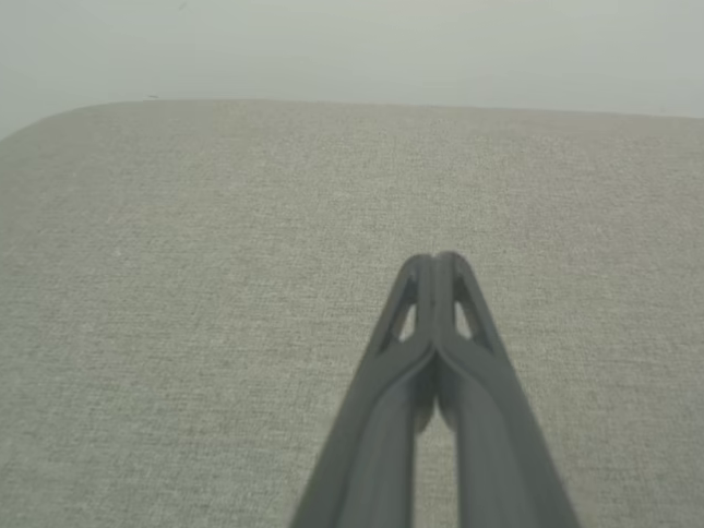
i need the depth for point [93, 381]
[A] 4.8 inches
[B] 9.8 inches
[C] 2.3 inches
B

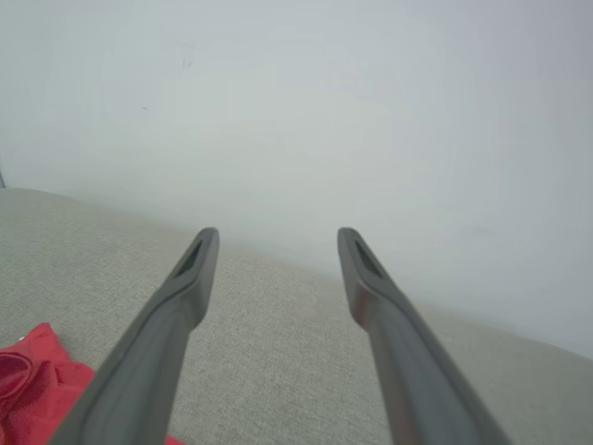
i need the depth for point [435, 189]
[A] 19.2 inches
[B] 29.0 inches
A

